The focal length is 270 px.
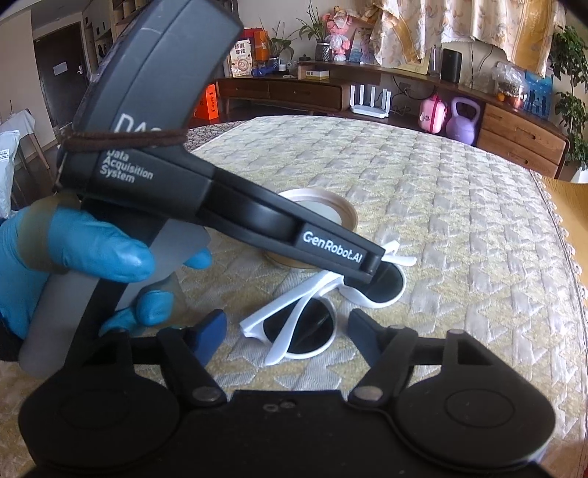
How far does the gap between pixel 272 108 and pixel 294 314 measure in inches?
84.87

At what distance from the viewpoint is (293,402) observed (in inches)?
2.14

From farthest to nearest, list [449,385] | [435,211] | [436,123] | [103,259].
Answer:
[436,123] → [435,211] → [103,259] → [449,385]

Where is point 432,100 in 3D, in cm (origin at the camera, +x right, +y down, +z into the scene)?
(79.0, -82.8, 119.3)

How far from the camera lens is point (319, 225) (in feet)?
0.348

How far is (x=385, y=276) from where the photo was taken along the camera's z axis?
17.9 centimetres

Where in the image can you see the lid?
(331, 210)

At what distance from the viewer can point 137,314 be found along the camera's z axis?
0.113 meters

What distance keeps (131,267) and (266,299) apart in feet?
0.347

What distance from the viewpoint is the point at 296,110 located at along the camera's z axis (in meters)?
1.798

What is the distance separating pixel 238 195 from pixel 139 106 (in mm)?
45

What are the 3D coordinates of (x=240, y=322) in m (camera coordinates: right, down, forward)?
(-0.031, 0.045, 0.167)

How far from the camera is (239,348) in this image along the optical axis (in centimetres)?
15.4

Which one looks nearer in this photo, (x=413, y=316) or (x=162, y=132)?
(x=162, y=132)

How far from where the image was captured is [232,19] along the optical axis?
0.064m

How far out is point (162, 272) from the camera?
123 millimetres

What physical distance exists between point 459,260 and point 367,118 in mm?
1556

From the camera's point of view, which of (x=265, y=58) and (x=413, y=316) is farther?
(x=265, y=58)
